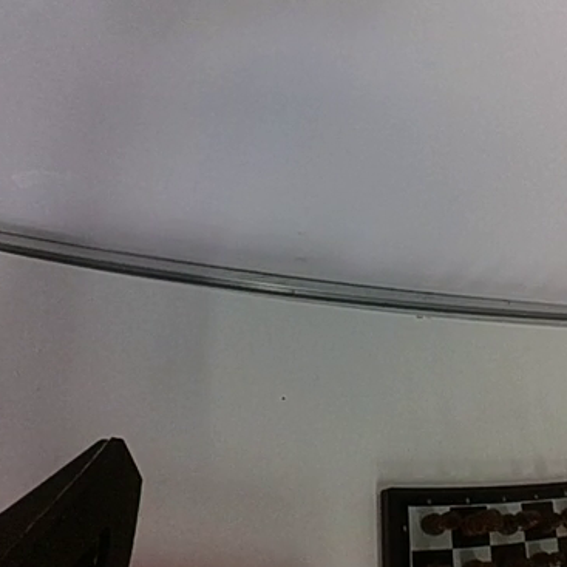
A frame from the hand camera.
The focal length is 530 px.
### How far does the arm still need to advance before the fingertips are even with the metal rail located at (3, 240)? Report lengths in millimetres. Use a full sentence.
The forward offset of the metal rail located at (3, 240) from the gripper's fingertips along the approach axis is 258 millimetres.

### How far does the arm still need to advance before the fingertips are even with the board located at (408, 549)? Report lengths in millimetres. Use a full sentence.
The forward offset of the board located at (408, 549) from the gripper's fingertips along the approach axis is 117 millimetres.

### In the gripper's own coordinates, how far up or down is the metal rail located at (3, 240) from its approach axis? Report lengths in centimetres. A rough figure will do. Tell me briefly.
It's 9 centimetres down in the gripper's frame.

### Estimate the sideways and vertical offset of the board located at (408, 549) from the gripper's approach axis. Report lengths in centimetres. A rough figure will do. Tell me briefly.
Shift 3 centimetres to the right and 25 centimetres down.

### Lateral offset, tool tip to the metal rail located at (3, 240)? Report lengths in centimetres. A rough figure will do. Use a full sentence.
The side offset from the fingertips to the metal rail located at (3, 240) works out to 29 centimetres to the left.

